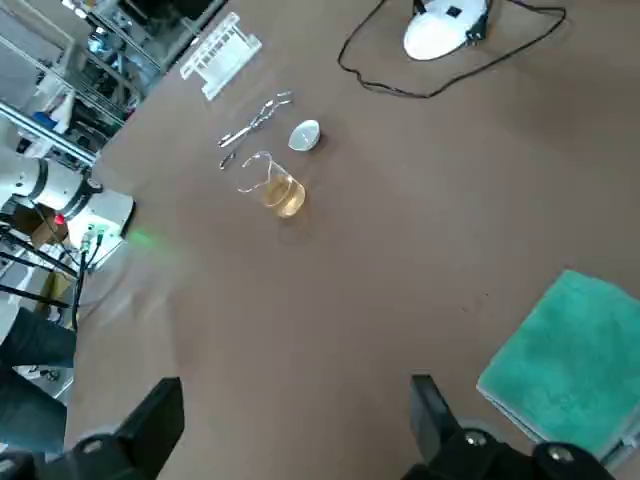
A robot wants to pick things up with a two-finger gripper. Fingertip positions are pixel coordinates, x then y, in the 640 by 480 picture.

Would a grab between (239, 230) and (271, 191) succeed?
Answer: No

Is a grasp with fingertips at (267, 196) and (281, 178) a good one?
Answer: No

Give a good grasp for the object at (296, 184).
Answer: [[256, 207], [290, 169]]

